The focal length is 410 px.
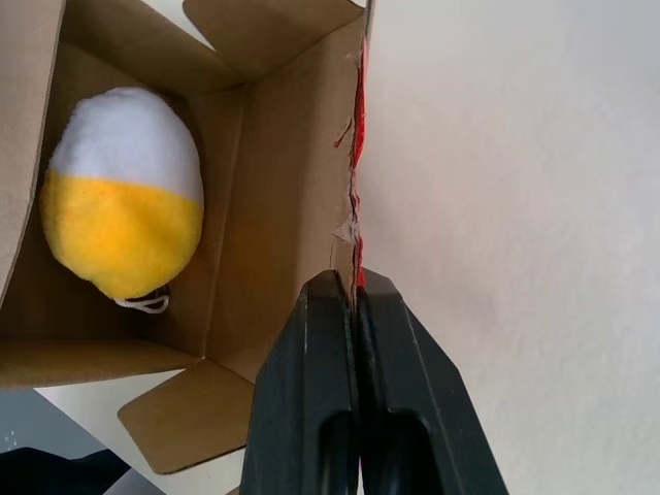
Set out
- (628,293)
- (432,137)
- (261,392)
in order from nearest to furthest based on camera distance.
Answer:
(261,392) → (628,293) → (432,137)

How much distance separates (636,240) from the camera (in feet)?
0.435

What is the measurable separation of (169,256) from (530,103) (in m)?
0.153

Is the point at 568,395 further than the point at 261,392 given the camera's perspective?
Yes

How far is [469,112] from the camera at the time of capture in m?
0.163

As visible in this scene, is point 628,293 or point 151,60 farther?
point 151,60

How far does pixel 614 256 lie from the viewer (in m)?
0.135

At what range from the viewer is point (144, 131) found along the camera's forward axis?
0.515 feet

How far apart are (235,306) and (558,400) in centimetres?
12.7

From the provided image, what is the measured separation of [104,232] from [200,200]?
43mm

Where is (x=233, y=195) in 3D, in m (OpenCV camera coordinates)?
(-0.041, -0.024, 0.192)

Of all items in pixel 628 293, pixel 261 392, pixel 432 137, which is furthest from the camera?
pixel 432 137

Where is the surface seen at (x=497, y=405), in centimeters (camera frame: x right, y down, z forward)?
(6.3, 5.7, 14.4)

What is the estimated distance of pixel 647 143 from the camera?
134 millimetres

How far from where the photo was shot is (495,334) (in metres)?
0.147

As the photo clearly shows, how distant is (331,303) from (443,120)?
0.123 m

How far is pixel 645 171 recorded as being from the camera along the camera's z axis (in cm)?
13.4

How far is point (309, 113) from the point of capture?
162 mm

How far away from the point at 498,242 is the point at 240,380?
0.114 meters

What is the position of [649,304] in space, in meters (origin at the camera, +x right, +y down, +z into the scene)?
(0.106, 0.019, 0.129)

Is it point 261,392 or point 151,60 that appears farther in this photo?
point 151,60

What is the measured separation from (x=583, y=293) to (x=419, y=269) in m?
0.057

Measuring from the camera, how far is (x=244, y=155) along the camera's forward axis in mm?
190
